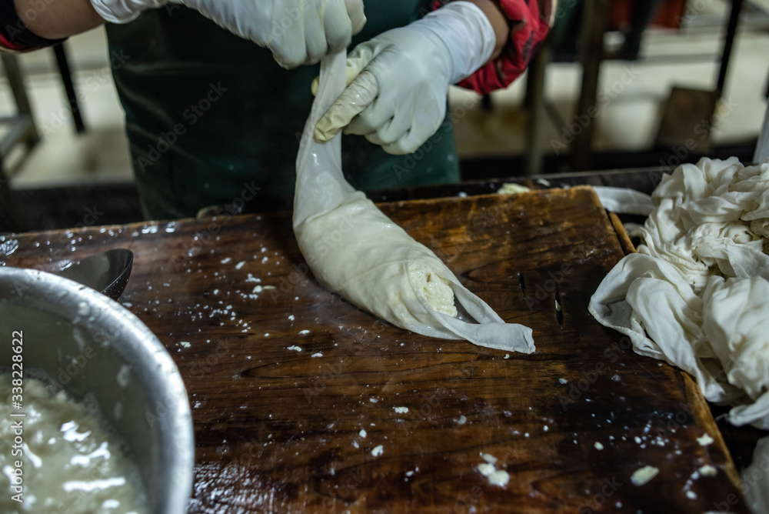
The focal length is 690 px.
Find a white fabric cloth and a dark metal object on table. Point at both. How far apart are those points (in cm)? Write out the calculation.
White fabric cloth: at (381, 246), depth ≈ 73.1 cm
Dark metal object on table: at (102, 272), depth ≈ 70.8 cm
Offset across the image ≈ 28.7 cm
Depth offset = 73.1 − 70.8 = 2.3 cm
Total distance = √(offset across the image² + depth offset²) = √(28.7² + 2.3²) = 28.8 cm
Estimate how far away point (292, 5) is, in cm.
64.6
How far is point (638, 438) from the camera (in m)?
0.57
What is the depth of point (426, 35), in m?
0.77
